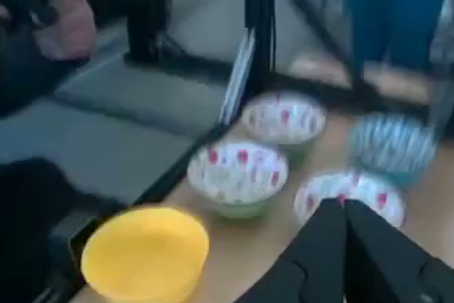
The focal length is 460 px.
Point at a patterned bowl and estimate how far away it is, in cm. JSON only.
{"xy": [345, 184], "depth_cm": 54.0}
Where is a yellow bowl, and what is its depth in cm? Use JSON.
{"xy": [146, 252], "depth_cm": 47.1}
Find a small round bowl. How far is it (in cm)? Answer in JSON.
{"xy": [237, 170], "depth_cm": 57.6}
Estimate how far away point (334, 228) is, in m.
0.089
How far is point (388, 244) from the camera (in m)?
0.082
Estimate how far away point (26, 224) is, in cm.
52.2
